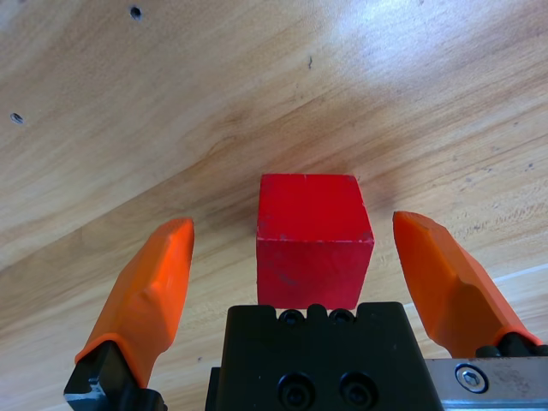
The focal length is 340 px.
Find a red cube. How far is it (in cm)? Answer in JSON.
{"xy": [314, 241], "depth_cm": 10.8}
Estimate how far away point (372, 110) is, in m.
0.126
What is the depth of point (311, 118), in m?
0.128
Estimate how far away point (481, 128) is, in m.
0.129
